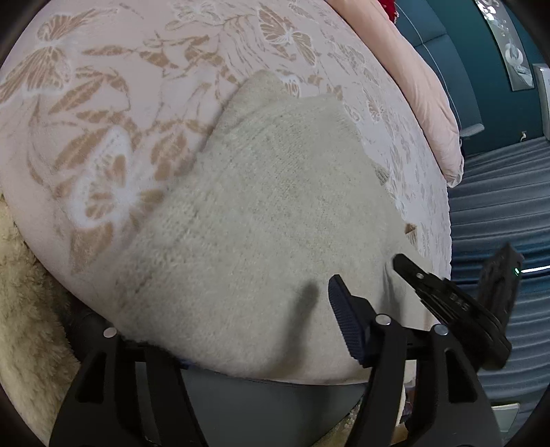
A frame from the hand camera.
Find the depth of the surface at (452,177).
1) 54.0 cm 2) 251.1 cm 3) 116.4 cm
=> 3) 116.4 cm
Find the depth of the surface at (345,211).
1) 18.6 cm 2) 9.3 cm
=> 1) 18.6 cm
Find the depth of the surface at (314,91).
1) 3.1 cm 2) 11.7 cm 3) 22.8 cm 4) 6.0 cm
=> 3) 22.8 cm
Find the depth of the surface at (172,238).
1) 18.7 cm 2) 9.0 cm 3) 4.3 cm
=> 2) 9.0 cm
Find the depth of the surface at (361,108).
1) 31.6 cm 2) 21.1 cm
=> 1) 31.6 cm
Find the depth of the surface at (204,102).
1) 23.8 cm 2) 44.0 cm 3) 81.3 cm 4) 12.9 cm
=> 4) 12.9 cm
